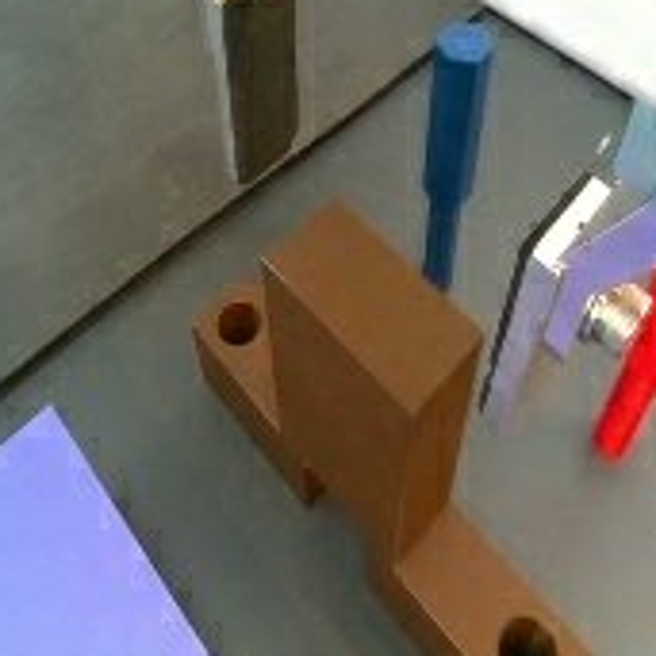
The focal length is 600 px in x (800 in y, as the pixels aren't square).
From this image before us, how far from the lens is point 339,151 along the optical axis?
0.37 metres

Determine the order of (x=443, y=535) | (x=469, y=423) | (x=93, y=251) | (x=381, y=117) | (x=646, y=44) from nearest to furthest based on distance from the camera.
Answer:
(x=646, y=44) → (x=443, y=535) → (x=469, y=423) → (x=93, y=251) → (x=381, y=117)

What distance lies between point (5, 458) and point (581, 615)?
0.696 feet

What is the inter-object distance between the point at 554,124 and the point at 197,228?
0.22 m

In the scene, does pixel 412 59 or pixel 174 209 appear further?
pixel 412 59

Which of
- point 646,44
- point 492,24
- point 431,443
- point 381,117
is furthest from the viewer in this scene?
point 492,24

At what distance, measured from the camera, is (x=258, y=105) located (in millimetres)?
167

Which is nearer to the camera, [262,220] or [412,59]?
[262,220]

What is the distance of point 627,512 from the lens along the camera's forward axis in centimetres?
24.3

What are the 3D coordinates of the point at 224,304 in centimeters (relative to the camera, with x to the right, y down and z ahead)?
(-4.5, -0.7, 26.5)

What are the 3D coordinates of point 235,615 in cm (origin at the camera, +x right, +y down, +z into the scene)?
(-3.5, 8.3, 22.6)

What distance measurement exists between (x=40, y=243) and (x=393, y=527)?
19.9 centimetres

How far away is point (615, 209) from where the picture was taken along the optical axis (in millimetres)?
106

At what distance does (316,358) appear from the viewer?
0.18 meters

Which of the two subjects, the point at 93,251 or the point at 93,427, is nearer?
the point at 93,427

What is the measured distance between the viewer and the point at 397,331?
6.45 inches

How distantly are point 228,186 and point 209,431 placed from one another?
114 mm

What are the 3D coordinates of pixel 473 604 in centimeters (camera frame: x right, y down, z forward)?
(4.9, 6.9, 19.6)

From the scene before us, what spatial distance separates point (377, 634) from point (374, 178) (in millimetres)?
200

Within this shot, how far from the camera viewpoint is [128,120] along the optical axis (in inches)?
12.02

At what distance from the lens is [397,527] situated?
186 mm

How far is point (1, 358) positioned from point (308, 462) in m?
0.15

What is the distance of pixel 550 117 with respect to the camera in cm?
37.9
